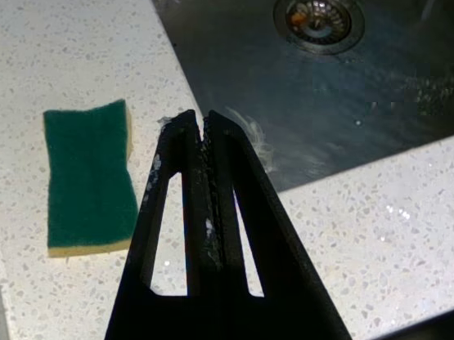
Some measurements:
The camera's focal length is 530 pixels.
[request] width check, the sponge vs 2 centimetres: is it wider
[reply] yes
